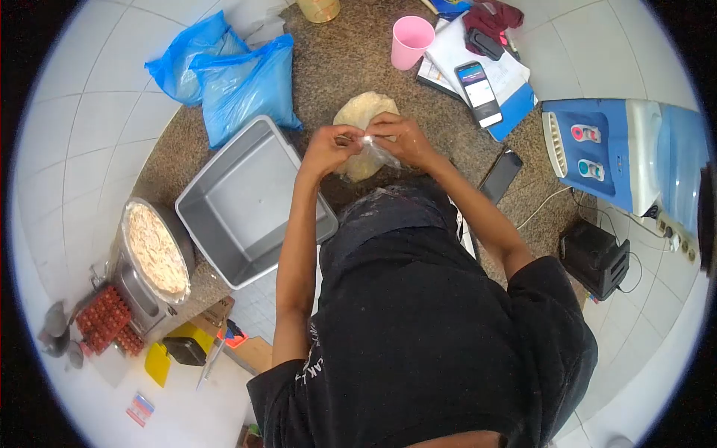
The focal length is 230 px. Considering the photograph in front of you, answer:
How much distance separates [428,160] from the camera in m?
0.40

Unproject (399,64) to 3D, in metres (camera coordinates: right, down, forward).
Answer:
(0.087, -0.380, 0.466)

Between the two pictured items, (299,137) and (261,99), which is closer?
(261,99)

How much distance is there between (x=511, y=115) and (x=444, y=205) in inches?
14.01

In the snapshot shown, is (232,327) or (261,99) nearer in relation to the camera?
(261,99)

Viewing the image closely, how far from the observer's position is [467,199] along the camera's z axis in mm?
389

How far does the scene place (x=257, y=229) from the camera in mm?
626

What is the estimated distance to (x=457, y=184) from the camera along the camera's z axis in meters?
0.40

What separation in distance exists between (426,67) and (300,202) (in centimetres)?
43.1

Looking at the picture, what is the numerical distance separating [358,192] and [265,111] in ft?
1.02

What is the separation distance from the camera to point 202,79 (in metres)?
0.37

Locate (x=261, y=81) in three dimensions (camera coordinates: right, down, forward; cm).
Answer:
(-23.8, -31.9, 42.6)

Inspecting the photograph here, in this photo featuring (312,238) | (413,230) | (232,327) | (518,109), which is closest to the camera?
(413,230)

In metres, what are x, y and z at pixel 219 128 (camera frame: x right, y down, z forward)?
(-0.364, -0.228, 0.463)

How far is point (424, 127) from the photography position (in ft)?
1.74

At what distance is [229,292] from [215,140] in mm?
550

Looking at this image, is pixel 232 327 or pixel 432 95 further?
pixel 232 327

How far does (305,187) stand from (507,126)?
1.776ft

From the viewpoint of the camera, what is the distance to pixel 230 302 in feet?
5.98

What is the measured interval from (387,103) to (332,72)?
0.17 meters

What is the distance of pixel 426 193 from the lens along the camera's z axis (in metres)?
0.45

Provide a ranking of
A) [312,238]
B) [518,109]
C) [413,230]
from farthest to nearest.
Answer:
[518,109]
[312,238]
[413,230]

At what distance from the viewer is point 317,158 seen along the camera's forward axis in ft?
1.26
